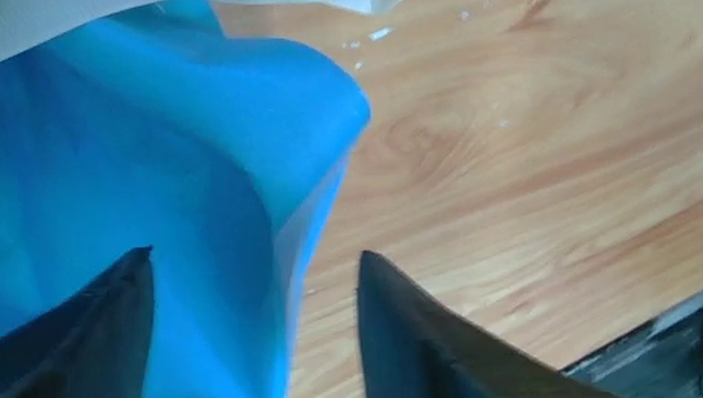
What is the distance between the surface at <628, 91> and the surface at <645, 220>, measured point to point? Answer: 84 millimeters.
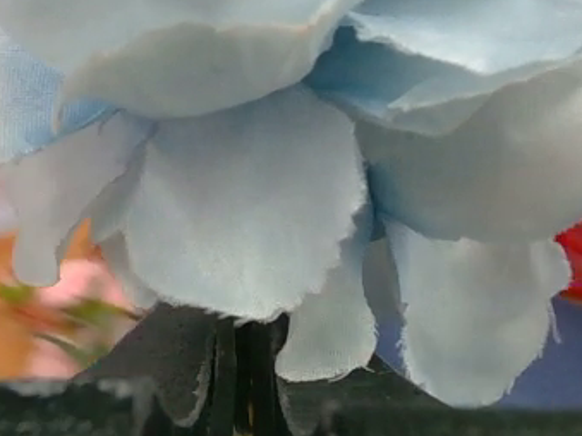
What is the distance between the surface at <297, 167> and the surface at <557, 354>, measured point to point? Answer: 543 millimeters.
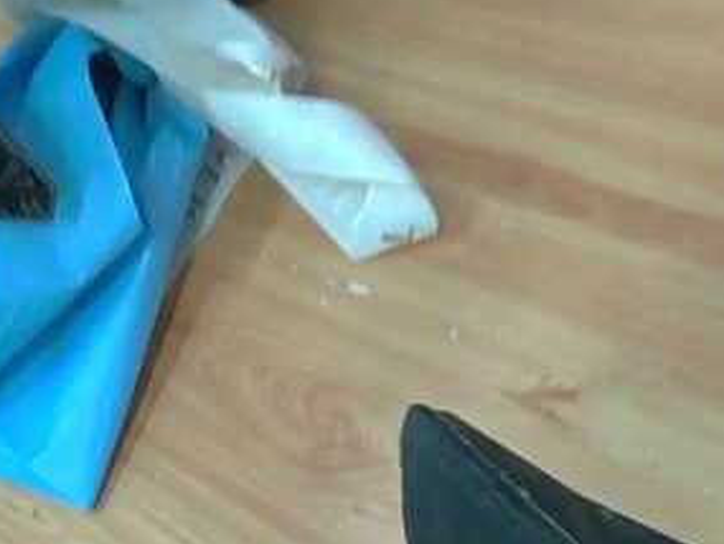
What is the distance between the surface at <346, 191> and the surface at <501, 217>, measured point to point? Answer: 51 millimeters.
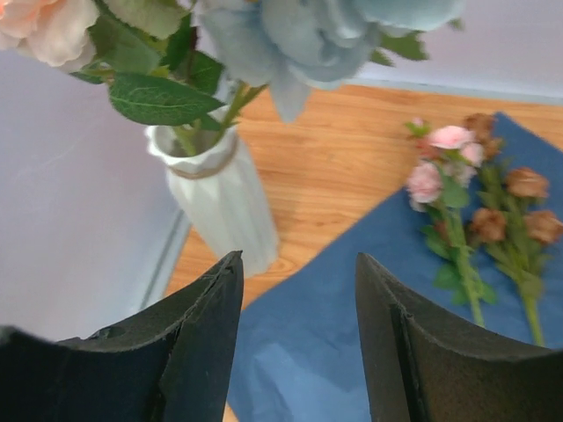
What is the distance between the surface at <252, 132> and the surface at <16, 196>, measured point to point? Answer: 346 millimeters.
